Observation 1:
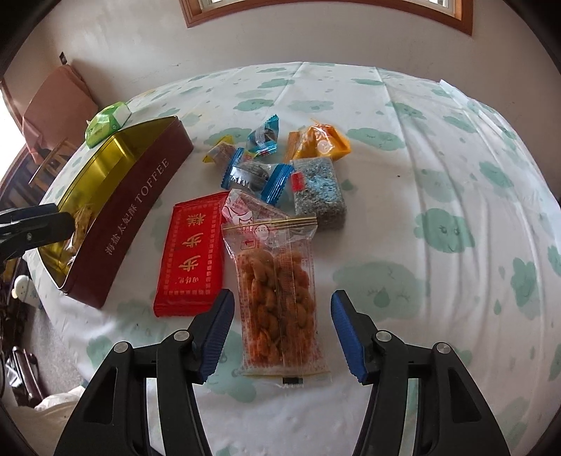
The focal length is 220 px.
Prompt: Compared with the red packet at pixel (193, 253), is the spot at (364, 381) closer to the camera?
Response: yes

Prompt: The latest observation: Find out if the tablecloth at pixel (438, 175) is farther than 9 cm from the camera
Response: yes

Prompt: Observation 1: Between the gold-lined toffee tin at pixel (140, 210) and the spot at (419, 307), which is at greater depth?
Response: The gold-lined toffee tin at pixel (140, 210) is deeper.

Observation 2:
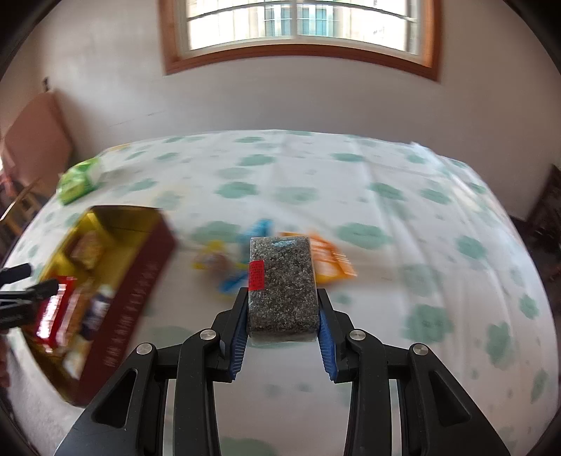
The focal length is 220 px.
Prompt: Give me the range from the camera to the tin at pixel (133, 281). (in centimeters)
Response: I'd estimate 17 cm.

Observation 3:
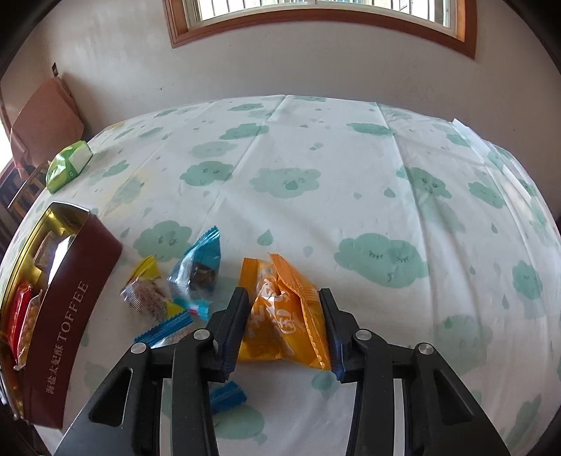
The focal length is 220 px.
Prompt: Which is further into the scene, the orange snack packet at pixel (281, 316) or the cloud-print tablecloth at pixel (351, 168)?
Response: the cloud-print tablecloth

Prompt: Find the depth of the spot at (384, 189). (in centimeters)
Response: That's 18 cm.

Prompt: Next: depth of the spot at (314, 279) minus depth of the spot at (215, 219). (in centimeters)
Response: Depth difference is -4 cm.

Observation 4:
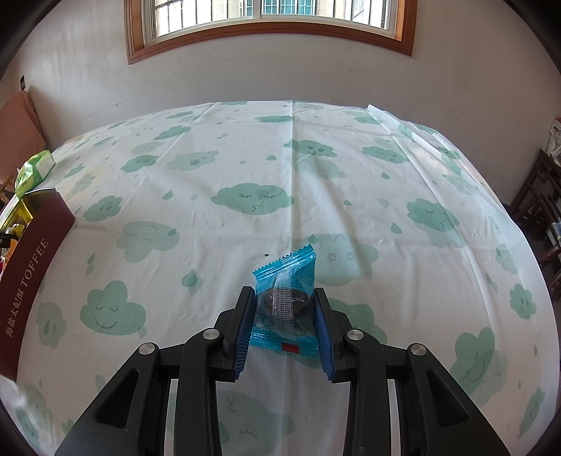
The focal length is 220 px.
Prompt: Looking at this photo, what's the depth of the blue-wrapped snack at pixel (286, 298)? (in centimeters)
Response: About 10 cm.

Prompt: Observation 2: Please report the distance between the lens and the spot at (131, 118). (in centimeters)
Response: Close to 110 cm.

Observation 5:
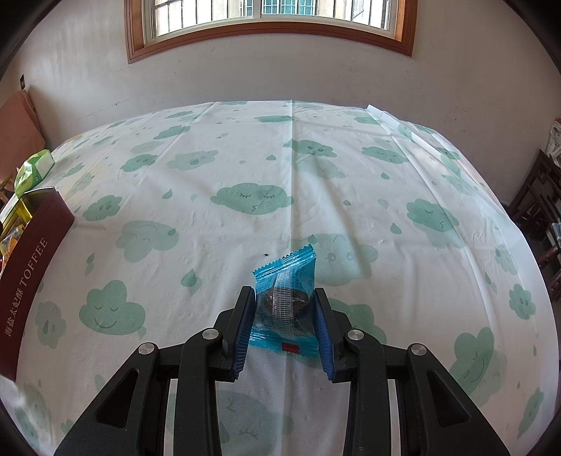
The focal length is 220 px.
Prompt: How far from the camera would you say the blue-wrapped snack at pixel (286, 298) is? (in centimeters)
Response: Close to 10 cm.

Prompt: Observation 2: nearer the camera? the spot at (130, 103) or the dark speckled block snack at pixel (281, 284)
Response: Going with the dark speckled block snack at pixel (281, 284).

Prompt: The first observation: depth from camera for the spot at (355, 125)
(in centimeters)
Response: It's roughly 23 cm from the lens.

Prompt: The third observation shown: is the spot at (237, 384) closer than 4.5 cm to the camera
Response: no

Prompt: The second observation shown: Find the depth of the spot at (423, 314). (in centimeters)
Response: It's roughly 17 cm from the lens.

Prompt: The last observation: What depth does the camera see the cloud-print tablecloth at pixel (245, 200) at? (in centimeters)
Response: That's 19 cm.

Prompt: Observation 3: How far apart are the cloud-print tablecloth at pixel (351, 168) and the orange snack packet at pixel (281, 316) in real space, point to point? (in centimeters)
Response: approx 17 cm

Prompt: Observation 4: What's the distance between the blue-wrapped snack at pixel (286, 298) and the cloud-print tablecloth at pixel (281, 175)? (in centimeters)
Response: It's about 15 cm.

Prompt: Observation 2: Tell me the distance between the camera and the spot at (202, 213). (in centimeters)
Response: About 29 cm.

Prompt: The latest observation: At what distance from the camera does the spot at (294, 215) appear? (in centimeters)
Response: About 18 cm from the camera.

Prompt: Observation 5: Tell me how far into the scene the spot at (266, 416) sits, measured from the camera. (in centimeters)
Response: 8 cm or so.

